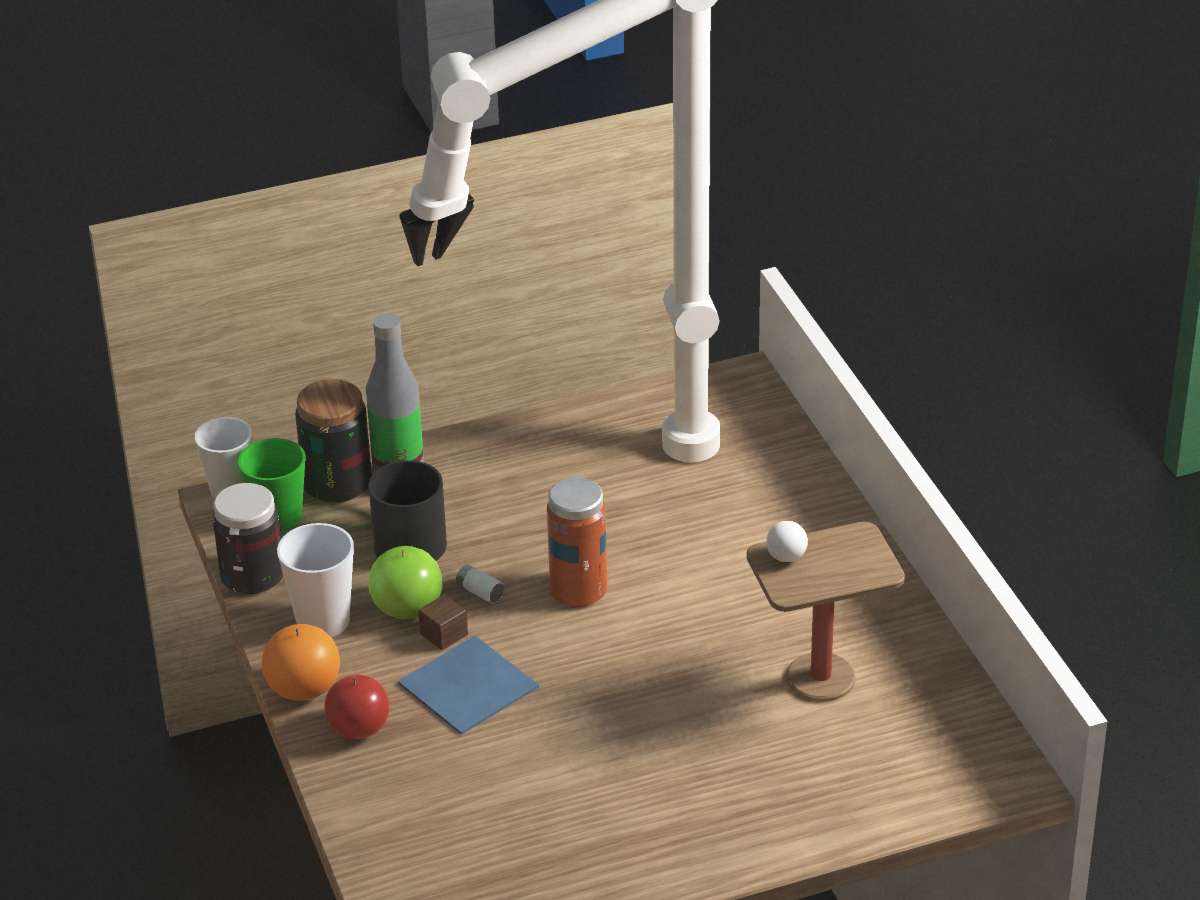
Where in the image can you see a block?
[443, 622]

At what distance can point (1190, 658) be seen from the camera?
415.3 centimetres

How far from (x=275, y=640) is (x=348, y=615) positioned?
0.133 metres

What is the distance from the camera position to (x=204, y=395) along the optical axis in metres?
3.742

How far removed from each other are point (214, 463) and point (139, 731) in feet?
2.860

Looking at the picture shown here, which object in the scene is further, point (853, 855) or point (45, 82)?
point (45, 82)

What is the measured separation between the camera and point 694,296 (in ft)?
10.732

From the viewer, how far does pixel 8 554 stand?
4.387 m

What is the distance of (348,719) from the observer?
3.013 meters

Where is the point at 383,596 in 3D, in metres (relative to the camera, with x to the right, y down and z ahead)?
(-0.236, 0.160, 3.160)

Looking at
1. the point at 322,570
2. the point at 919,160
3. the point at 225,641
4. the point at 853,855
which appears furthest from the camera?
the point at 919,160

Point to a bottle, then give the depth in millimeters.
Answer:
[392,398], 3280 millimeters

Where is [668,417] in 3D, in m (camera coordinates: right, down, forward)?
(0.081, -0.038, 3.418)

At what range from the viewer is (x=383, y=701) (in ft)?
9.937

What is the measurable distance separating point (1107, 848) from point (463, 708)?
1.165m

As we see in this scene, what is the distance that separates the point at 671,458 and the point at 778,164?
1.871m

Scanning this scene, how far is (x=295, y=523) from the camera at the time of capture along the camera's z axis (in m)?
3.326

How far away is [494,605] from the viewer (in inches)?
126.56

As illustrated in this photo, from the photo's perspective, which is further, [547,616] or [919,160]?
[919,160]
